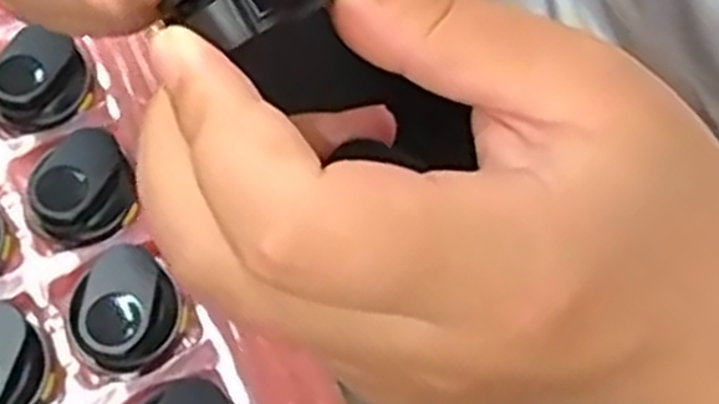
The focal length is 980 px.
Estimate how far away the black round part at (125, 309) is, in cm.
24.6
